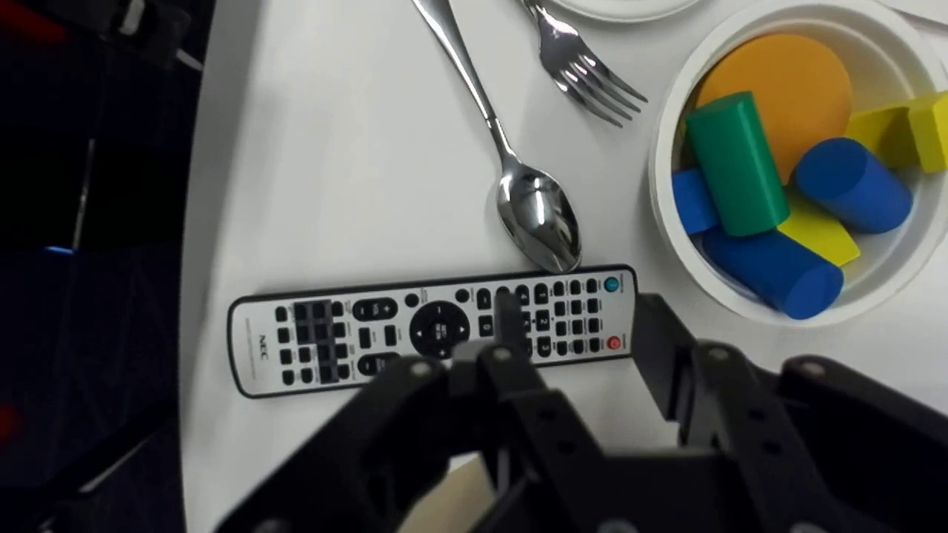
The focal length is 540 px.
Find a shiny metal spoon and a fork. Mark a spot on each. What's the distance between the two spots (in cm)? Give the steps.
Shiny metal spoon: pixel (538, 217), depth ≈ 27.0 cm
Fork: pixel (583, 78), depth ≈ 28.5 cm
Gap in the image plane ≈ 7.9 cm
Depth gap = 28.5 − 27.0 = 1.5 cm
Straight-line distance = √(gap in the image plane² + depth gap²) = √(7.9² + 1.5²) = 8.0 cm
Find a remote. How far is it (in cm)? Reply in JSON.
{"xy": [314, 339], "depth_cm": 26.7}
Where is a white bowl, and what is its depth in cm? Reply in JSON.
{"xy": [890, 60], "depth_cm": 26.0}
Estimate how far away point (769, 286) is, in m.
0.247
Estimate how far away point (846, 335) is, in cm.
32.6
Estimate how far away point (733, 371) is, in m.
0.118
